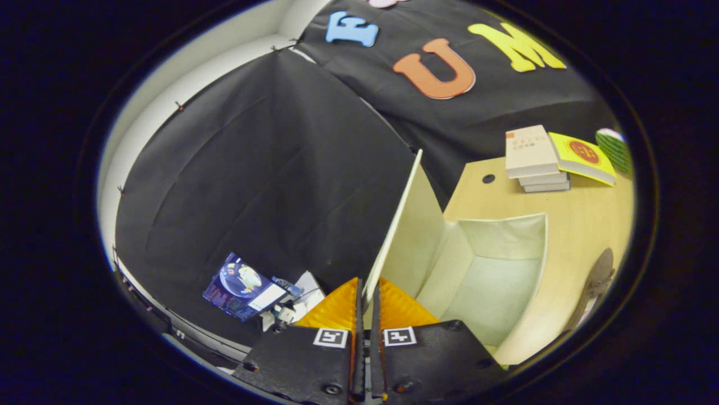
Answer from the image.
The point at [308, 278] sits 890 mm from the camera.
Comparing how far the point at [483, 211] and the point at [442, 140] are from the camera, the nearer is the point at [483, 211].
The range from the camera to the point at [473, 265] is 406 mm.
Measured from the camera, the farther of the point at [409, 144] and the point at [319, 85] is the point at [409, 144].
